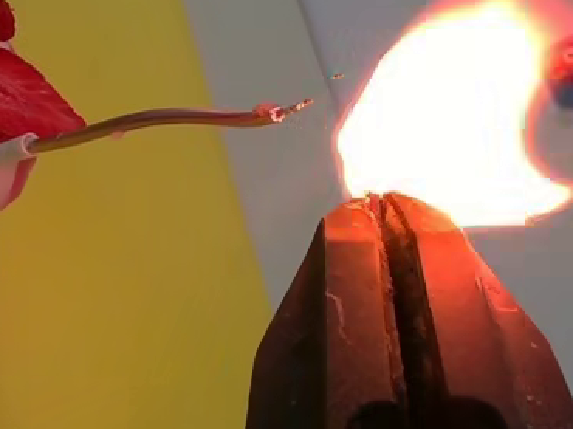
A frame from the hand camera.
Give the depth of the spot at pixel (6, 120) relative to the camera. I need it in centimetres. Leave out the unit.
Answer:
16.2
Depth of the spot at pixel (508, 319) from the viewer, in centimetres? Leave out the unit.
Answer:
6.8
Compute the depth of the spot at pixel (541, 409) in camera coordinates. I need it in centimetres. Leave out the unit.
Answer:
6.1
